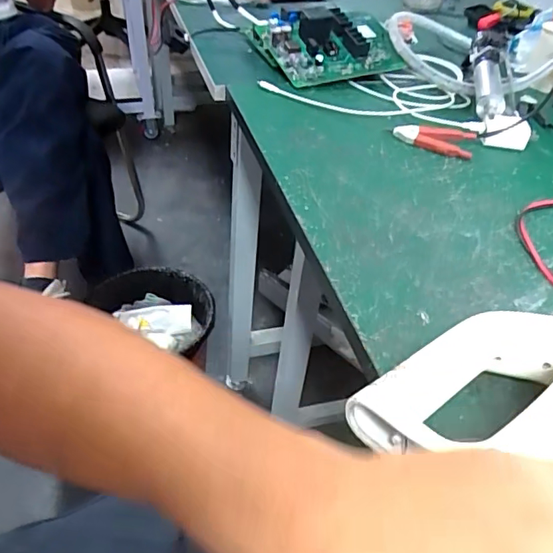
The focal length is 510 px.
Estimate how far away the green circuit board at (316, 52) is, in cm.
73.9
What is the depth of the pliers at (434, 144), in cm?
58.4
